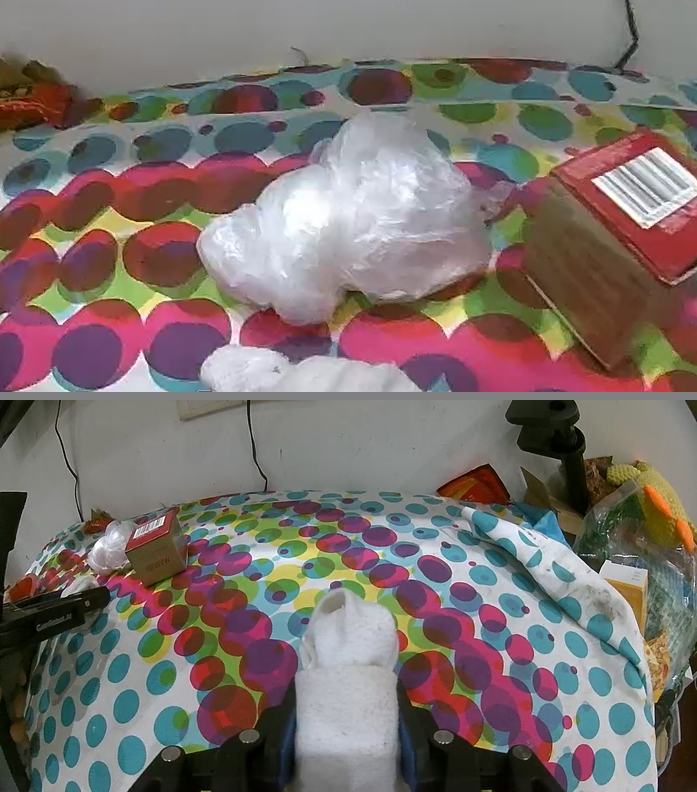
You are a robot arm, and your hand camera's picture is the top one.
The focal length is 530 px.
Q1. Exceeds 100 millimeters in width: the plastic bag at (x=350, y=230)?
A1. no

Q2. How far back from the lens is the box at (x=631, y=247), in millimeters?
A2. roughly 105 millimeters

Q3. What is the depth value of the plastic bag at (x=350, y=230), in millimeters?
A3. roughly 129 millimeters

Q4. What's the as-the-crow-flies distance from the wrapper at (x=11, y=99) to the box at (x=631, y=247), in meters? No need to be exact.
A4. roughly 0.27 meters

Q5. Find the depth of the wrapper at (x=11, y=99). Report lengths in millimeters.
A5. roughly 224 millimeters

